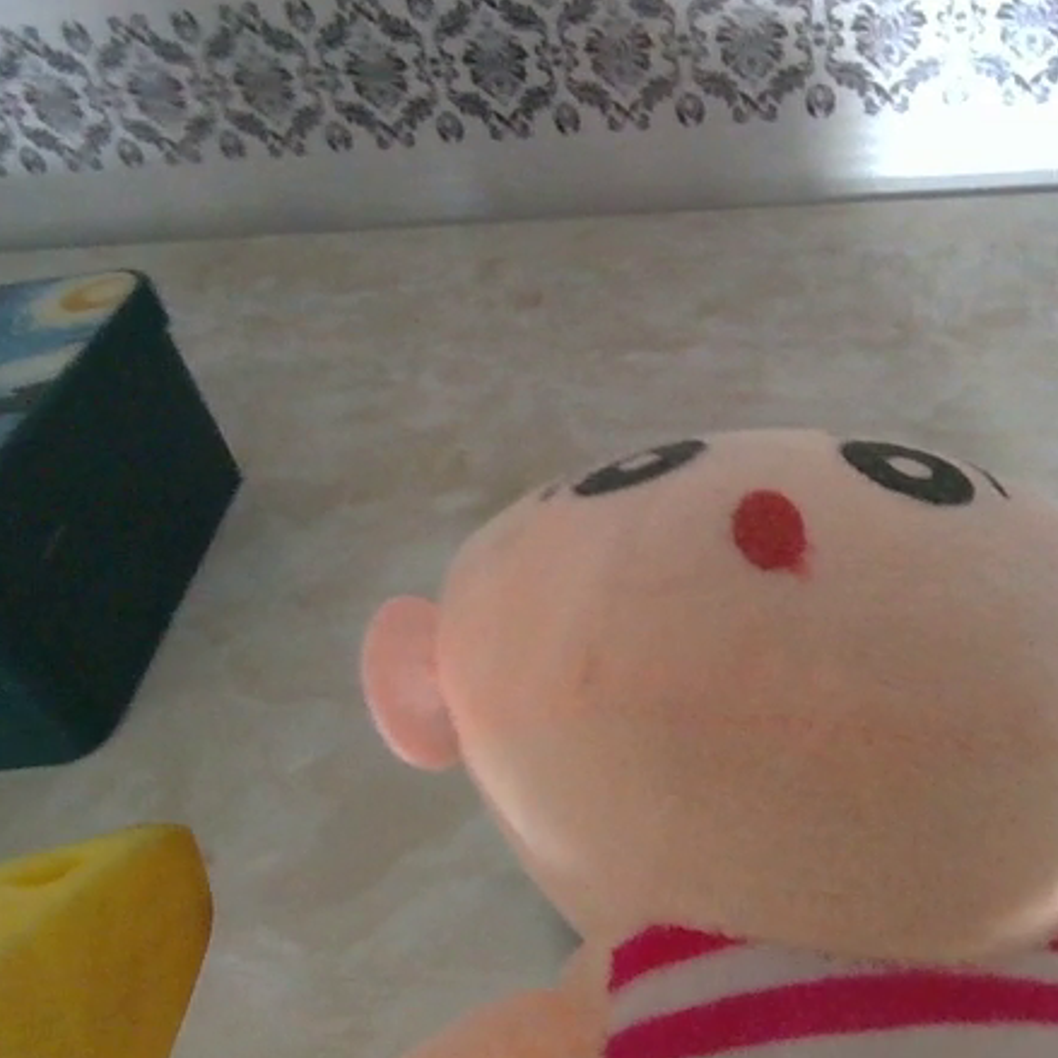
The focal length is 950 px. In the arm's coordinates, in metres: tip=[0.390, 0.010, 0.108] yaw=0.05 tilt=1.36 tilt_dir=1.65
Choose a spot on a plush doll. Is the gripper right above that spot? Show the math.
Plush doll: at (770, 676)
Where the gripper would land: (710, 1011)
Offset right in the image: about 0.012 m
Offset up in the image: about 0.033 m
Image right, in the arm's axes = (cos(yaw), sin(yaw)) = (cos(0.05), sin(0.05)) = (0.999, 0.050)
Image up, in the arm's axes = (-sin(yaw), cos(yaw)) = (-0.050, 0.999)
Move = offset right * image right + offset up * image up = 0.012 * (0.999, 0.050) + 0.033 * (-0.050, 0.999) = (0.010, 0.034) m
Target = tip + move = (0.390, 0.010) + (0.010, 0.034) = (0.400, 0.044) m
Length of the move = sqrt(0.010^2 + 0.034^2) = 0.035 m
Lined up (within 0.02 m)? 0.035 >= 0.02, so no
